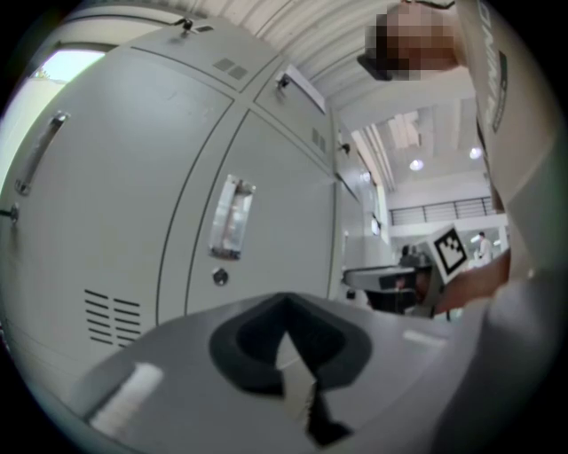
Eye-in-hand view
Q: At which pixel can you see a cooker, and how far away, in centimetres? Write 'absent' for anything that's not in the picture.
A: absent
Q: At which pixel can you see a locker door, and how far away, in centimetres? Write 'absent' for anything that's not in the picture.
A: (267, 177), 21.7 centimeters
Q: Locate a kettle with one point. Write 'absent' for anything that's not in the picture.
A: absent
